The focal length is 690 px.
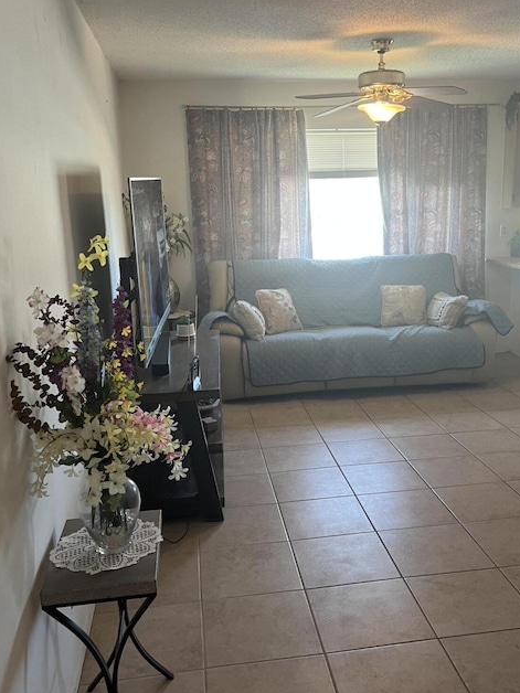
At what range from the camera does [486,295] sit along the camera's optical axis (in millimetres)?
6034

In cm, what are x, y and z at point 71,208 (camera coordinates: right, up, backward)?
(-72, 53, -267)

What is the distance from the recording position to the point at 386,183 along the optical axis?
5715mm

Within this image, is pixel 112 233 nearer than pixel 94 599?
No

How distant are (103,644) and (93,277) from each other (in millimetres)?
1557

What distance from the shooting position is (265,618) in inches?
96.6

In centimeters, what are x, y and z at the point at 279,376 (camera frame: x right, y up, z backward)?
(14, -22, -489)

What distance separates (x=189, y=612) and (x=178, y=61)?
3487 millimetres

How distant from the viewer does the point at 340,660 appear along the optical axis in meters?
2.22

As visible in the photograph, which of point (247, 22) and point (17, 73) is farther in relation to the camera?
point (247, 22)

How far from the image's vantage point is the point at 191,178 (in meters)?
5.57

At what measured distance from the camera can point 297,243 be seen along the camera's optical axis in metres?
5.76

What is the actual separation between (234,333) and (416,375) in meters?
1.38

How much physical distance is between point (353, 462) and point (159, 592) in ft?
4.83

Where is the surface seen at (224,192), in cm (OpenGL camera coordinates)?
(-28, 124, -558)

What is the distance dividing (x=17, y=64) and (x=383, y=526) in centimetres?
230

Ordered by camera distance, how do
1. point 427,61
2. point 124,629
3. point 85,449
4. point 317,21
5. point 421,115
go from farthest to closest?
point 421,115, point 427,61, point 317,21, point 124,629, point 85,449

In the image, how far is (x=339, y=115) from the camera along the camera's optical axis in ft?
18.7

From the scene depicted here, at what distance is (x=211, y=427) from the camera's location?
3.46m

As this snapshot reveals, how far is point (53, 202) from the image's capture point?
2.32m

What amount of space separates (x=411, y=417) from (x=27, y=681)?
10.8 feet

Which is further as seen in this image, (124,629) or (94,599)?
(124,629)

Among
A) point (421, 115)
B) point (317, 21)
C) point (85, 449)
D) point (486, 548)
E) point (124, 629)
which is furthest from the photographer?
point (421, 115)
